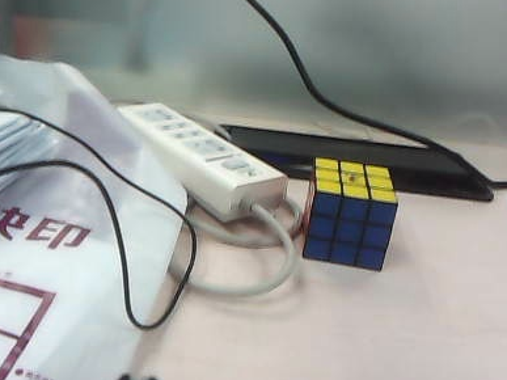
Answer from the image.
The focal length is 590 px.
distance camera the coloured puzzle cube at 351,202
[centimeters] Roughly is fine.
Around 41 centimeters.

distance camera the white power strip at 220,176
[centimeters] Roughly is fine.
Around 45 centimeters.

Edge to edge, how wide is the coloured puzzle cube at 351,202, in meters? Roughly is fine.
Close to 0.06 meters.

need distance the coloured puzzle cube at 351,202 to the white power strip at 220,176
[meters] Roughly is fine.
I'd say 0.10 meters.

